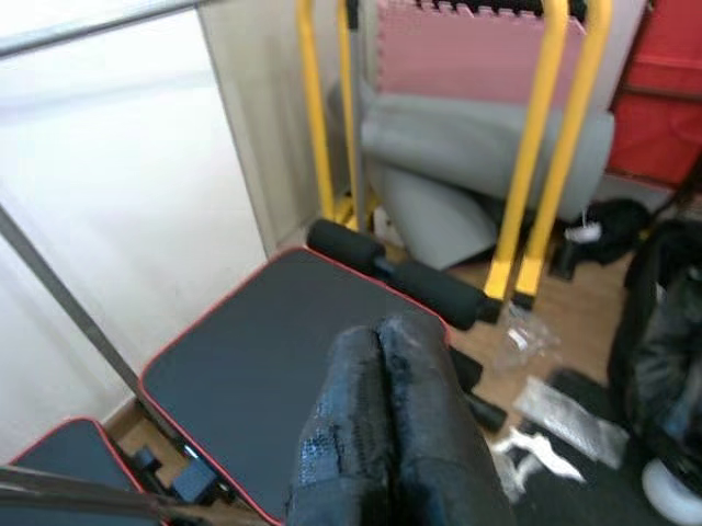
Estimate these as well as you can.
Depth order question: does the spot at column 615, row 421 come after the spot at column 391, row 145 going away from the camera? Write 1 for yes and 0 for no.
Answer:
0
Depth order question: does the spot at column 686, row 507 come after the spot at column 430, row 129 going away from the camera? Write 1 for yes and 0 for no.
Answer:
0
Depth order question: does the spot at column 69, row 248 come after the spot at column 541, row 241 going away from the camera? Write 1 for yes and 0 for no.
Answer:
0
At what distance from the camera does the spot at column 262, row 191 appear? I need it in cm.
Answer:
104.1 cm
